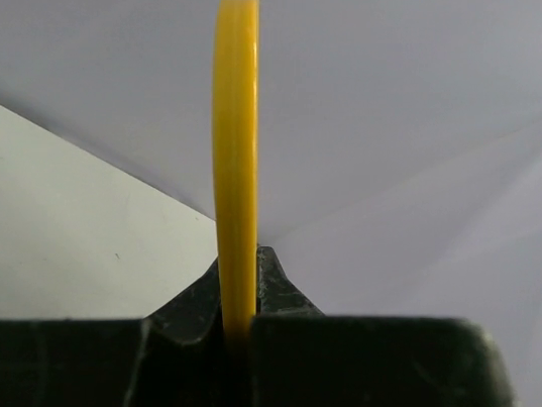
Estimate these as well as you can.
The point at (436,170) is farther from the camera than the point at (133,276) by 45.6 centimetres.
Judging by eye, the point at (477,161) is 102.4 centimetres from the camera.
The distance from the camera to the point at (295,158) is 82.5 centimetres.
